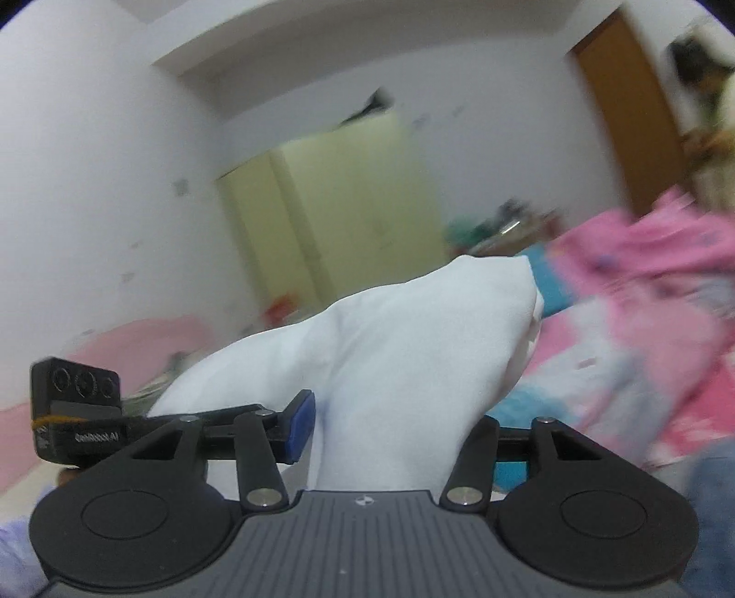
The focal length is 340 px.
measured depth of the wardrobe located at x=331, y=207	161.6 cm.
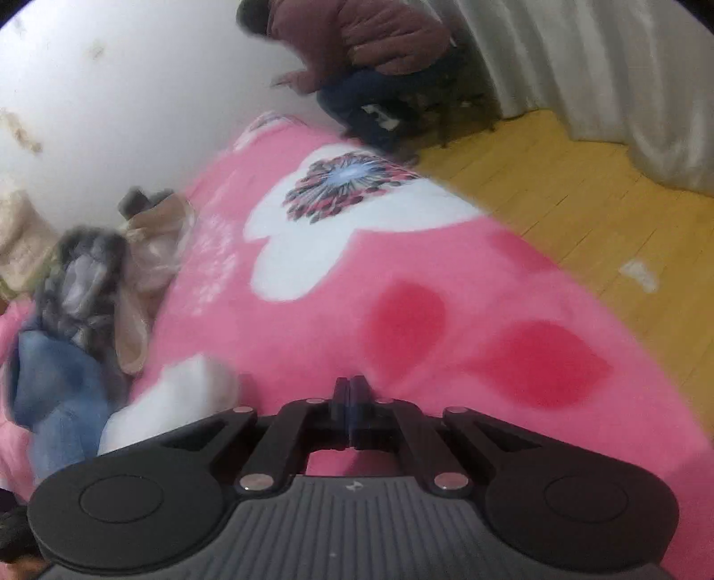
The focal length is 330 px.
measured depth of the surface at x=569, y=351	10.8 cm.
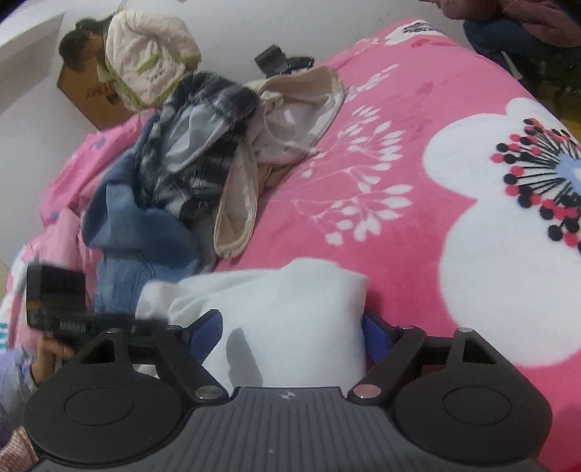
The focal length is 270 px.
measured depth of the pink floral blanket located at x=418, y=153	19.3 cm.
